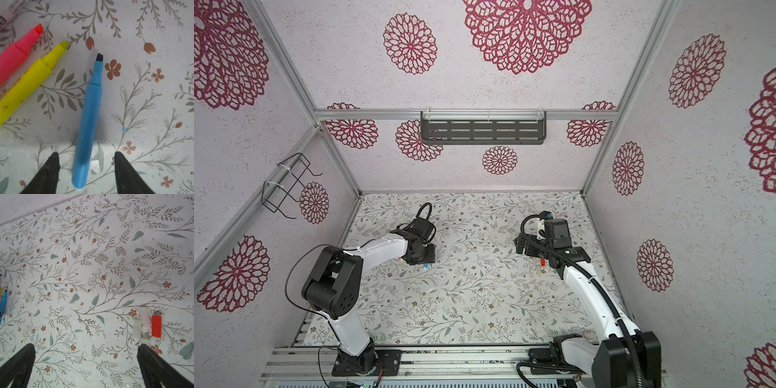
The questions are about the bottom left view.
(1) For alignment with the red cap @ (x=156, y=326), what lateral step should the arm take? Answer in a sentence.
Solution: The arm's lateral step to align the jaws with the red cap @ (x=156, y=326) is 13.7 cm right.
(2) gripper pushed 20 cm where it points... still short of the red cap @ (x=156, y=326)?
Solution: no
